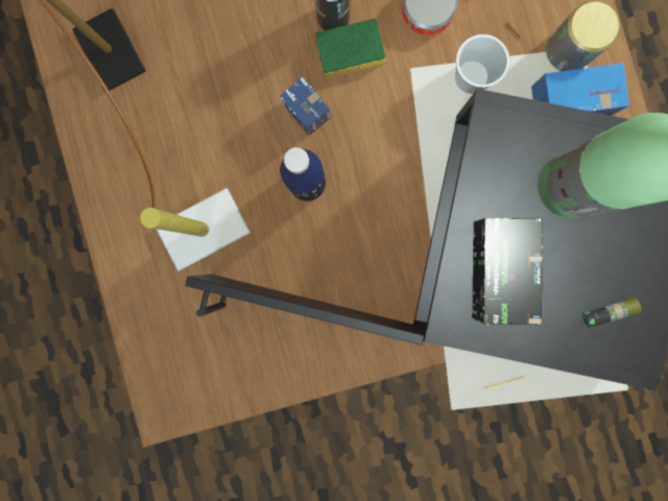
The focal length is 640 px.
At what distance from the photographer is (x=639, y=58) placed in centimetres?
166.8

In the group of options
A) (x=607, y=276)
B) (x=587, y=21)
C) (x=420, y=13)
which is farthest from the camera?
(x=420, y=13)

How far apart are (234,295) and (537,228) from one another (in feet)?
1.32

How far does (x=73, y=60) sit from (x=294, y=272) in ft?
1.63

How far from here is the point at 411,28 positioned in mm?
1022

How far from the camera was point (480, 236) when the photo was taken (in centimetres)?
81.3

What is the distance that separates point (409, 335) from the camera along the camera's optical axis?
2.824 feet

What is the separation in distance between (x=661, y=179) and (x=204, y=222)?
64.7 centimetres

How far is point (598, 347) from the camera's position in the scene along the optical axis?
2.809ft

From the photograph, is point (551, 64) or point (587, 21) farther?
point (551, 64)

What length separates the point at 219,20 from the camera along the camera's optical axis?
1.03m

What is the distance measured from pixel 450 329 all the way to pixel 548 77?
407mm

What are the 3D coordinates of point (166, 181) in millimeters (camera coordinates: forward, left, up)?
(1032, 269, 112)

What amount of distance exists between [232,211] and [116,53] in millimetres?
313

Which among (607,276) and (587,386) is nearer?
(607,276)

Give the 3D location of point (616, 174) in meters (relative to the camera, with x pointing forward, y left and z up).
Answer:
(0.625, -0.275, 0.074)

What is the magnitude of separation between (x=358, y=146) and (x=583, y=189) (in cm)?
40.8

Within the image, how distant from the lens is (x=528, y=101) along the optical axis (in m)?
0.86

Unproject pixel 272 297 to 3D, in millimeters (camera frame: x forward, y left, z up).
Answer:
(865, 82, -64)

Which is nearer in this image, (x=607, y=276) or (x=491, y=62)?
(x=607, y=276)

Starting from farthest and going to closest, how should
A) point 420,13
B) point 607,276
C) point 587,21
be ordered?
point 420,13, point 587,21, point 607,276

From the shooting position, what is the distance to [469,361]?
1.02m

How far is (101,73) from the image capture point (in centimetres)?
102.2
